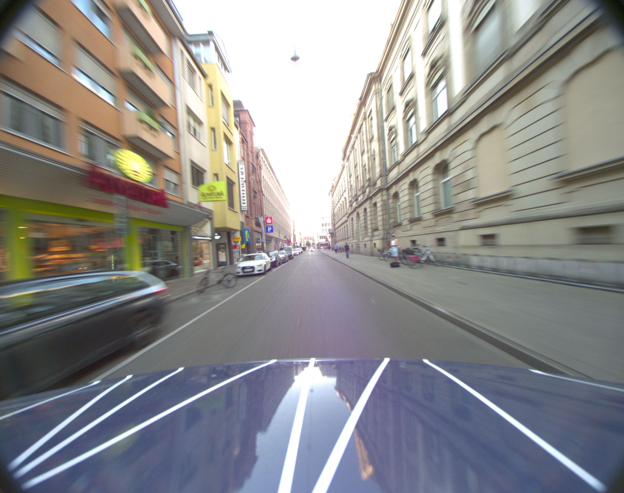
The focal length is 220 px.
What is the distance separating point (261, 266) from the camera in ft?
44.7

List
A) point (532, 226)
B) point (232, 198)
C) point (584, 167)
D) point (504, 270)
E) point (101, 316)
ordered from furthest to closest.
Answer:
1. point (232, 198)
2. point (504, 270)
3. point (532, 226)
4. point (584, 167)
5. point (101, 316)

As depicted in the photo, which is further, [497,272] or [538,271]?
[497,272]

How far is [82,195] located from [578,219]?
46.6 feet

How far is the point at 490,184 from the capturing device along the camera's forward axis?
9.12 m

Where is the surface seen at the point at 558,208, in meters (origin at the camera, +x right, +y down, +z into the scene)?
(7.43, -1.24, 6.64)

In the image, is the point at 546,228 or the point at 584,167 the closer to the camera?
the point at 584,167

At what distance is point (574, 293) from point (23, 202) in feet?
47.7

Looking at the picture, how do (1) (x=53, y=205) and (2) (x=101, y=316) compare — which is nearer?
(2) (x=101, y=316)

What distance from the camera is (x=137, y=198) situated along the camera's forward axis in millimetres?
7750

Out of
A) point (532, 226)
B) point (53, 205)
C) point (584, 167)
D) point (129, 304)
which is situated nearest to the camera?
point (129, 304)

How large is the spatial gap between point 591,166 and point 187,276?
17.3m

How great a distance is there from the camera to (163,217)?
10.6 metres

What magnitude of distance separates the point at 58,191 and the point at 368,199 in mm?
22737

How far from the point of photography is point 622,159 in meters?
5.26

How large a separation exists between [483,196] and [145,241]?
17.7 m

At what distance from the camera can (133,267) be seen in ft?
31.8

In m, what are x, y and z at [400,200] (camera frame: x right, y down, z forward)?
(7.73, -4.34, 19.50)

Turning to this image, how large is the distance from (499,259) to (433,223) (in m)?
5.32

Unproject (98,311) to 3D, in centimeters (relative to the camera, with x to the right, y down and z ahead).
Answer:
(-337, 99, 344)

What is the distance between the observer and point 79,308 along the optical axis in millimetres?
3372

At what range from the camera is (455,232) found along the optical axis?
1108cm

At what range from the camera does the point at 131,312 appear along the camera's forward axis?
3.74 meters
